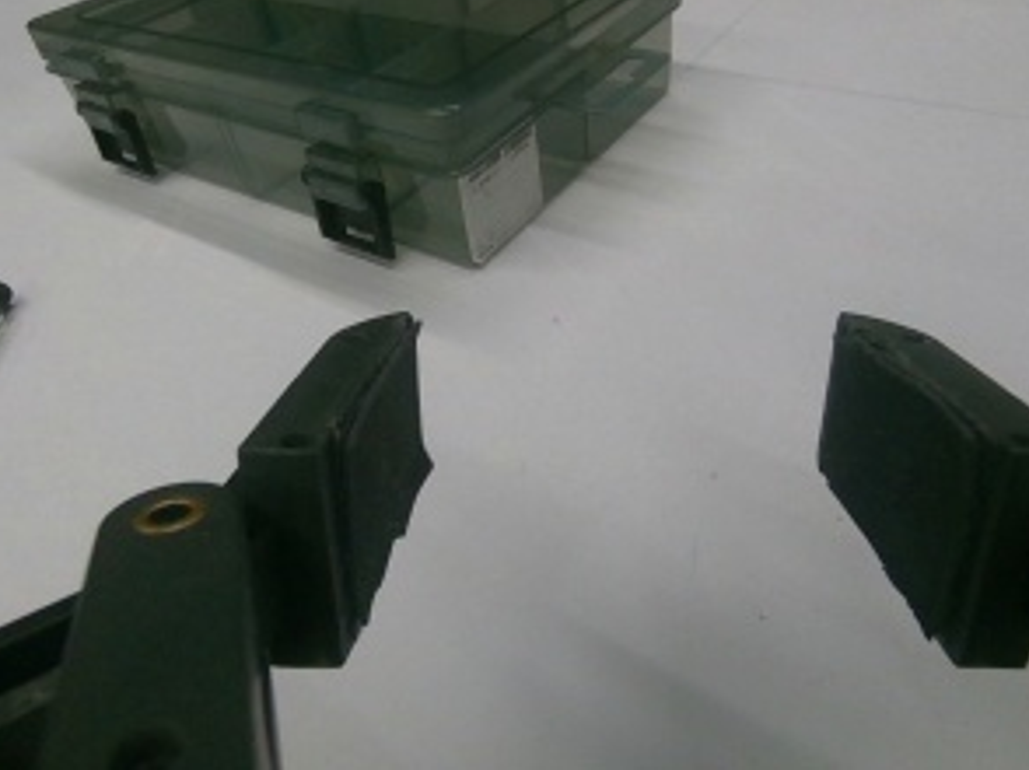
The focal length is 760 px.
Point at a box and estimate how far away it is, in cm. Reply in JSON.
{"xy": [386, 78], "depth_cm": 20.3}
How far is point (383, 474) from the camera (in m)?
0.084
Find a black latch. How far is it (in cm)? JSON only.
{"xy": [337, 173], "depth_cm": 21.0}
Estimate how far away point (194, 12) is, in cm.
29.1
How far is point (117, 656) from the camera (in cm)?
5.2
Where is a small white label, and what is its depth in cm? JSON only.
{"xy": [498, 183], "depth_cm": 21.2}
